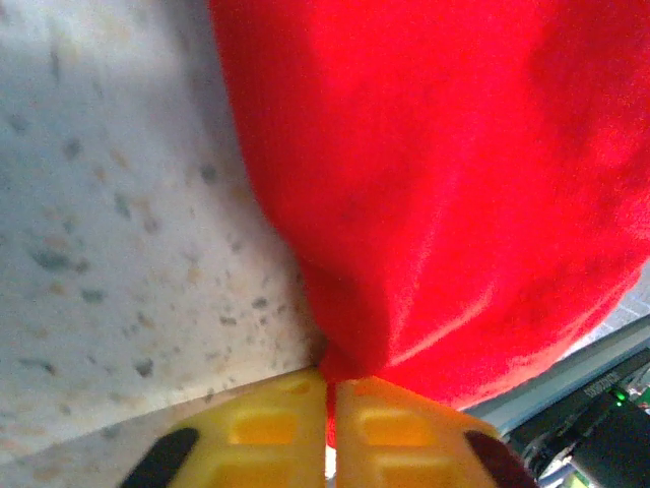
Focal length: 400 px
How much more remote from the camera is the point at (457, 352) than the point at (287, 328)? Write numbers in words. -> three centimetres
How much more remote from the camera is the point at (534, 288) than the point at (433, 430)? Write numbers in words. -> four centimetres
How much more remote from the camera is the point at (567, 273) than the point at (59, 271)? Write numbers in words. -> six centimetres
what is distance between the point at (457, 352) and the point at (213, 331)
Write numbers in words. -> seven centimetres
